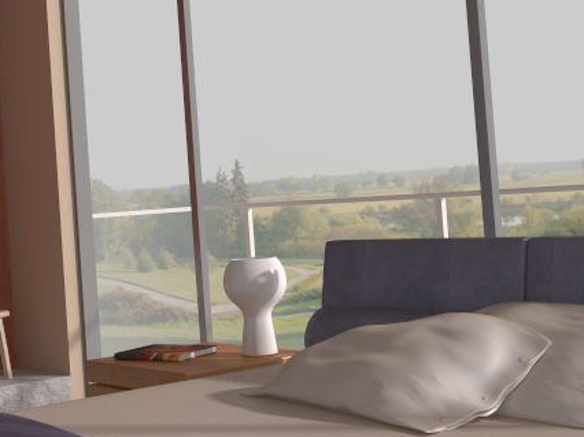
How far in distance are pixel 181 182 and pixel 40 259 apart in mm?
16768

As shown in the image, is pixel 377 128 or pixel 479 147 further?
pixel 377 128

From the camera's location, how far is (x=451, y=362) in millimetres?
3019

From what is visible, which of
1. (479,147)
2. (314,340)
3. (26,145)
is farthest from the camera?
(26,145)

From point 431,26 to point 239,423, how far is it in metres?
20.6

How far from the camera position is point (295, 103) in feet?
75.7

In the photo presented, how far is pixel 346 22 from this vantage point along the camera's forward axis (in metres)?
23.1

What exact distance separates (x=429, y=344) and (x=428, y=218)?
2019 centimetres

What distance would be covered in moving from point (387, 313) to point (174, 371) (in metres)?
0.77

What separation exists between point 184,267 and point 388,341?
20.0 m

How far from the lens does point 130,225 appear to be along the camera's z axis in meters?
23.0

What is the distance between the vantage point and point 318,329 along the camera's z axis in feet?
12.8

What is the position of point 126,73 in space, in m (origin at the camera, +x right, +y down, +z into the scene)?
(-3.15, -2.78, 22.98)

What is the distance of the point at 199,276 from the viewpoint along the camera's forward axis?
549 centimetres

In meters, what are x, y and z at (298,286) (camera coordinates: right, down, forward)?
(0.10, 1.28, 23.14)

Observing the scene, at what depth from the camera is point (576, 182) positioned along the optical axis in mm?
23206

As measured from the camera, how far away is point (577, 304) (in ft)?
10.6

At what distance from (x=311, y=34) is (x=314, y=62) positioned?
524 mm

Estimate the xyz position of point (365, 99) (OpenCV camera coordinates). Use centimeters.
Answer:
(137, -225, 2308)

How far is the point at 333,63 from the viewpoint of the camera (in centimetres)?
2307

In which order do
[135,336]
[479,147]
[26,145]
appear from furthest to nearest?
[135,336], [26,145], [479,147]

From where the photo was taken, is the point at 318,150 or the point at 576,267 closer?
the point at 576,267

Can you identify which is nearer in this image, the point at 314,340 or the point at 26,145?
the point at 314,340
